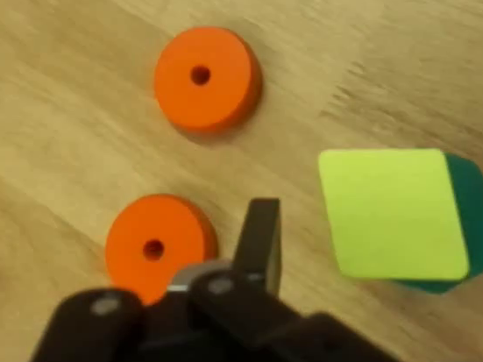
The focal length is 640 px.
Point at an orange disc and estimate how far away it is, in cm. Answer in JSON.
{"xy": [209, 74], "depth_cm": 22.4}
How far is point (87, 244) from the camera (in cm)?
22.8
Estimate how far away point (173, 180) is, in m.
0.226
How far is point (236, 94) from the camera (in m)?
0.215
